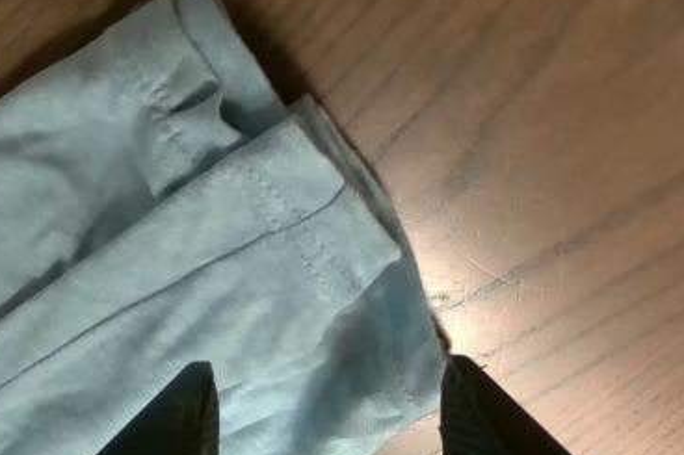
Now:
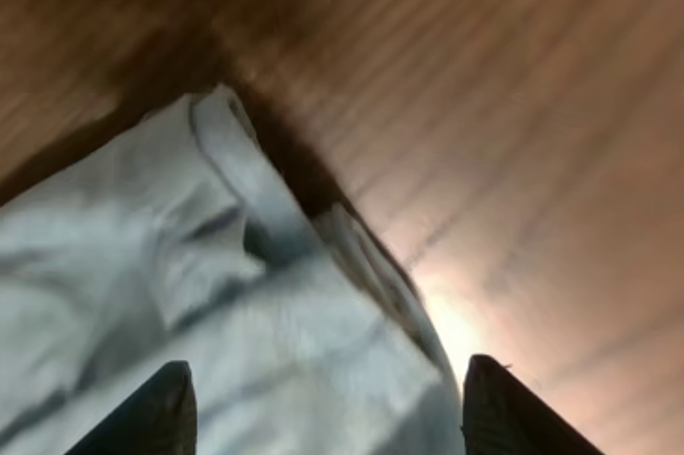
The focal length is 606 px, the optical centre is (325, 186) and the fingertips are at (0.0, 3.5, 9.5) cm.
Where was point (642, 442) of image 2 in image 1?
[590, 340]
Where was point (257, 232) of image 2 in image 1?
[233, 107]
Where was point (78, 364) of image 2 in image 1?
[76, 237]
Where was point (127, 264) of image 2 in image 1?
[120, 144]
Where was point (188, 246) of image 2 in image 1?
[173, 118]
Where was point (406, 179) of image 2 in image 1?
[370, 78]
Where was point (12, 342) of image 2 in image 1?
[17, 217]
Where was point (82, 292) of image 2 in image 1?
[80, 171]
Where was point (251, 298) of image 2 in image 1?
[228, 161]
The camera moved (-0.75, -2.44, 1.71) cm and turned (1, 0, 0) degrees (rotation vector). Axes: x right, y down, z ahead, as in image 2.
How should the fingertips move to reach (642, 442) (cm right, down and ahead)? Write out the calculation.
In image 1: (590, 340)
Lens distortion: small
With the camera's turn undone = (590, 340) rotated by (-1, 0, 0) degrees = (591, 351)
Shift in y = 351 - 442 = -91 px
Pixels from centre = 351 - 186 = 165 px
Depth = (focal length * move down - pixels from centre * move ahead) / shift = (606 * (-2.44) - 165 * 1.71) / (-91) = (-1478.64 - 282.15) / (-91) = -1760.79 / (-91) = 19.3 cm
Right of the camera ≈ 10.2 cm
Down from the camera ≈ 8.3 cm
Offset = (right, down, depth) - fingertips = (10.2, 8.3, 19.3) - (0.0, 3.5, 9.5) = (10.2, 4.8, 9.8) cm
Between the fingers? no
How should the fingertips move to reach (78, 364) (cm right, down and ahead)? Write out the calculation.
In image 1: (76, 237)
Lens distortion: small
With the camera's turn undone = (76, 237) rotated by (-1, 0, 0) degrees = (76, 248)
Shift in y = 248 - 364 = -116 px
Pixels from centre = 248 - 186 = 62 px
Depth = (focal length * move down - pixels from centre * move ahead) / shift = (606 * (-2.44) - 62 * 1.71) / (-116) = (-1478.64 - 106.02) / (-116) = -1584.66 / (-116) = 13.7 cm
Right of the camera = (x - centre x) * depth / focal length = (78 - 325) * 13.7 / 606 = -5.6 cm
Down from the camera = (y - centre y) * depth / focal length = (364 - 186) * 13.7 / 606 = 4.0 cm
Offset = (right, down, depth) - fingertips = (-5.6, 4.0, 13.7) - (0.0, 3.5, 9.5) = (-5.6, 0.5, 4.2) cm
Between the fingers? no
